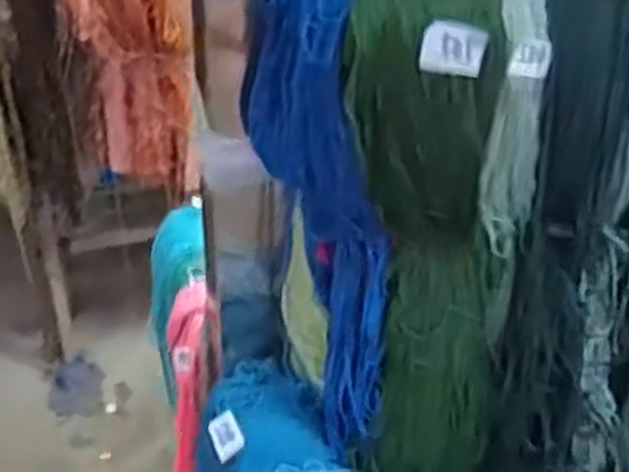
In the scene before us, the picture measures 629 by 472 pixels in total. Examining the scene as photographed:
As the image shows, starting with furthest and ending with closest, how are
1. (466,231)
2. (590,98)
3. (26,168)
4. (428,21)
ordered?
(26,168), (466,231), (590,98), (428,21)

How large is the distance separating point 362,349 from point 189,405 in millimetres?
184

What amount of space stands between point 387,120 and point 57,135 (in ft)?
4.695

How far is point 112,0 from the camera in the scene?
1.644 meters

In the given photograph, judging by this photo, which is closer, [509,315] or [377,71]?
[377,71]

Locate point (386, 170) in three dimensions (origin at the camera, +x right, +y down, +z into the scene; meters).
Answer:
(0.037, -0.033, 0.434)

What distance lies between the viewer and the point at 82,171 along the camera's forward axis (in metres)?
1.808

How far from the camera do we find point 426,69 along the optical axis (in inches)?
15.10

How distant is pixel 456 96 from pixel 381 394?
0.201 m

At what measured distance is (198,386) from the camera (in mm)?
623

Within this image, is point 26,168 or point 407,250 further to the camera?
point 26,168

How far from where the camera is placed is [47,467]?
5.933 ft

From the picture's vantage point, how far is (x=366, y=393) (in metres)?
0.513

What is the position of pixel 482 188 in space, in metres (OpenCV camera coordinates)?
(0.086, -0.025, 0.438)

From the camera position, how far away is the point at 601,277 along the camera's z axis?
1.604 feet

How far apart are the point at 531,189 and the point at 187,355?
0.299m

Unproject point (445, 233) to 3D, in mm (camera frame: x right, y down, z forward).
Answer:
(72, -2, 466)

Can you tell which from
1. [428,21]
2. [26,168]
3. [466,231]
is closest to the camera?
[428,21]

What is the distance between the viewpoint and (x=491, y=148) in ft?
1.379

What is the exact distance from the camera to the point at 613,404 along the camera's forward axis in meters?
0.529

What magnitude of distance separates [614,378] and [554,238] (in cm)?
11.3

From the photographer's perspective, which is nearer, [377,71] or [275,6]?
[377,71]

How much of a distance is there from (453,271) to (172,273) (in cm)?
30.9
